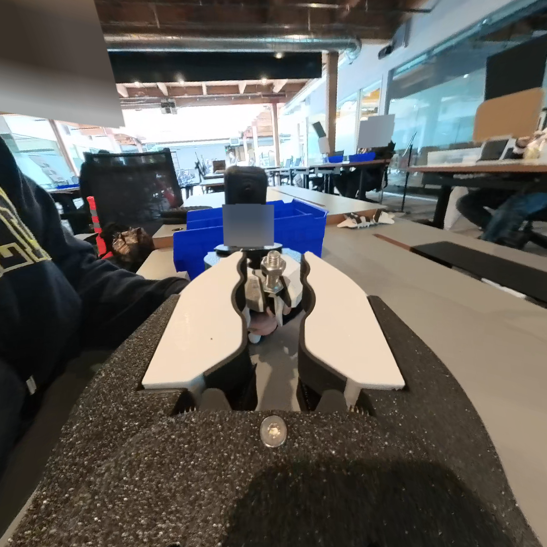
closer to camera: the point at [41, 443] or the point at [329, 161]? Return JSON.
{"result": "point at [41, 443]"}
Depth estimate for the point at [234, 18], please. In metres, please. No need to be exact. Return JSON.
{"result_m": 3.6}
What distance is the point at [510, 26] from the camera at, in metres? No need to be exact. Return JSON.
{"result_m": 3.0}
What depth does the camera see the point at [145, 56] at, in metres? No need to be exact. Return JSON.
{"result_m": 3.9}
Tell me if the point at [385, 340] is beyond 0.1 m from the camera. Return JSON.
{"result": false}
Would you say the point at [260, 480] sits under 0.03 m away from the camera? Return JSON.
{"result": false}
